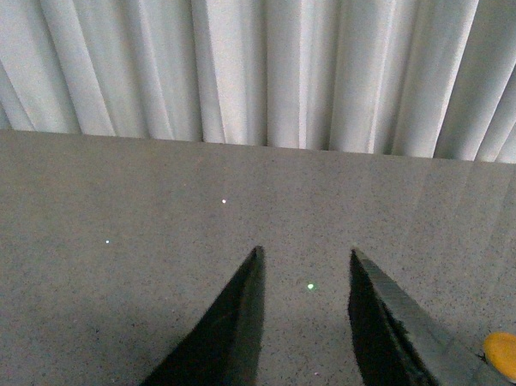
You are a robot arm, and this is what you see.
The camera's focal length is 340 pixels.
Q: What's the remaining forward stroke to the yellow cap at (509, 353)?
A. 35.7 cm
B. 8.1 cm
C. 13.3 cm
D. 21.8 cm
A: B
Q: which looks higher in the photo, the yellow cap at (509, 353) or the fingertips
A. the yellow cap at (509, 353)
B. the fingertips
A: B
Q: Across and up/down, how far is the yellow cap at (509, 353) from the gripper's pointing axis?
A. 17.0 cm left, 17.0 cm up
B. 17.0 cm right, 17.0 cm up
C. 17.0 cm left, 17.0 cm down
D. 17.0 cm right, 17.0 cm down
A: D
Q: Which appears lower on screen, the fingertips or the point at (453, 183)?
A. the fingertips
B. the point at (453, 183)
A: A
